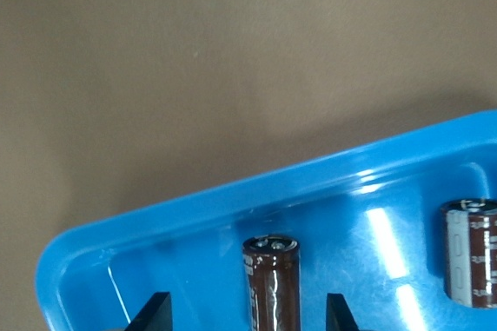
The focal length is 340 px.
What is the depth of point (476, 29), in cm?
16.0
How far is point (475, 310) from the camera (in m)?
0.18
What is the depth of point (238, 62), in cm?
17.3
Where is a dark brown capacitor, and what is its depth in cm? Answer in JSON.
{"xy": [271, 255], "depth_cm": 15.6}
